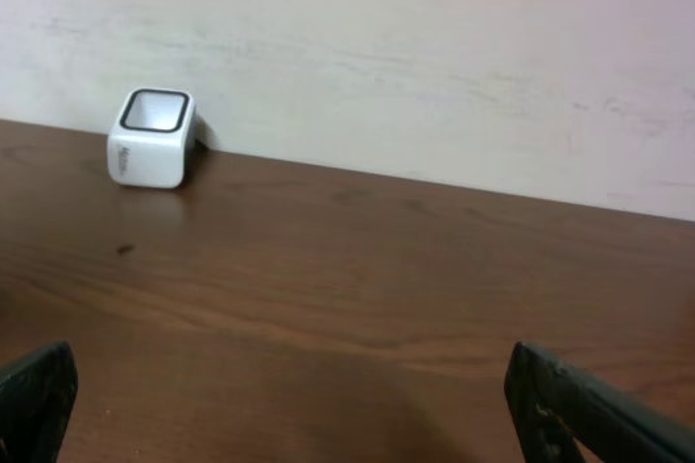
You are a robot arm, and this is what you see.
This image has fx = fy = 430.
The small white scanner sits 0.482 m from the camera.
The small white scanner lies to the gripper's left.
